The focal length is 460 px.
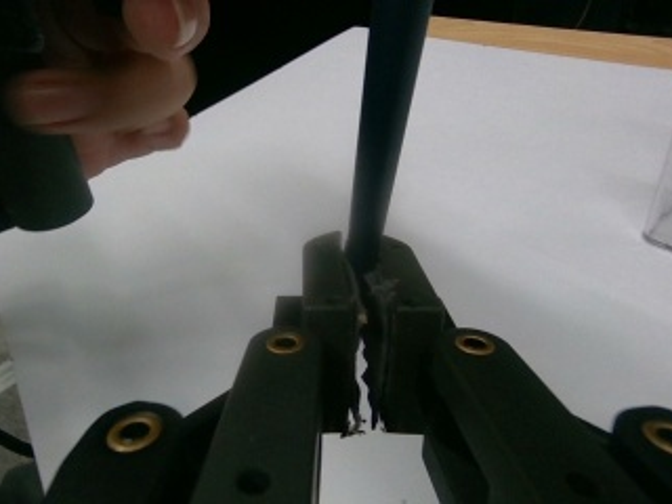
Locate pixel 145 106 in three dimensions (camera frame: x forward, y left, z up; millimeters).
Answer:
(135, 58, 44)

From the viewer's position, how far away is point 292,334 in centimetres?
7.6

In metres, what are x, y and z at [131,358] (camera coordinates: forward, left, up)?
(0.272, 0.126, -0.065)

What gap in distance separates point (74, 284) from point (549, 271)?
0.326m

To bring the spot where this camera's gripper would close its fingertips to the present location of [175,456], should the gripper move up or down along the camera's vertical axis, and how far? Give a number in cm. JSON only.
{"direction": "down", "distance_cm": 1.8}

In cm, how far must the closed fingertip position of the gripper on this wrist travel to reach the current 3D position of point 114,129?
8.8

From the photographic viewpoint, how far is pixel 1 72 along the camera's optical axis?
0.392ft

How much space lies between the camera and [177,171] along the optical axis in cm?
42.6

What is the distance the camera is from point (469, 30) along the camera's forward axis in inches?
21.90

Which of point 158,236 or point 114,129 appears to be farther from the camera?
point 158,236

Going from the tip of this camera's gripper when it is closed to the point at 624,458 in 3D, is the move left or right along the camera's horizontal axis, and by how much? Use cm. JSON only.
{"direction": "right", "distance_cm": 3.3}

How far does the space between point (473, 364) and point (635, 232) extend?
242 millimetres

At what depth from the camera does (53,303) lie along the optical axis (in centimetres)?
32.6

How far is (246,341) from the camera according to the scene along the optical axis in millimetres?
262

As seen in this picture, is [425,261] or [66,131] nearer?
[66,131]

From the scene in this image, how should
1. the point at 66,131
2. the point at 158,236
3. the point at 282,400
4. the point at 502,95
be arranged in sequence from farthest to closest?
the point at 502,95 → the point at 158,236 → the point at 66,131 → the point at 282,400

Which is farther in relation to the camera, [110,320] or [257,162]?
[257,162]

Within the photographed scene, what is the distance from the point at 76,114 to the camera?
128 millimetres

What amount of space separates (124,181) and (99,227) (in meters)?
0.069

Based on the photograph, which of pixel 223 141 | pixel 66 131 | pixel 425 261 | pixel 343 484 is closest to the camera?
pixel 66 131

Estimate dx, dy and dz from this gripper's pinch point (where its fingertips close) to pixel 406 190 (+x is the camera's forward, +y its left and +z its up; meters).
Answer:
(0.219, -0.048, 0.051)

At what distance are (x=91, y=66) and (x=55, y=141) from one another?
0.094ft

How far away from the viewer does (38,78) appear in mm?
120

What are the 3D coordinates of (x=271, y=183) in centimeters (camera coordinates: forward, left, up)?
(37.5, 5.3, 5.6)

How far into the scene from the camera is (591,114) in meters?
0.349

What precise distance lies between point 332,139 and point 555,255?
214 mm

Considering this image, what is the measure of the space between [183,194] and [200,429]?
1.175 ft
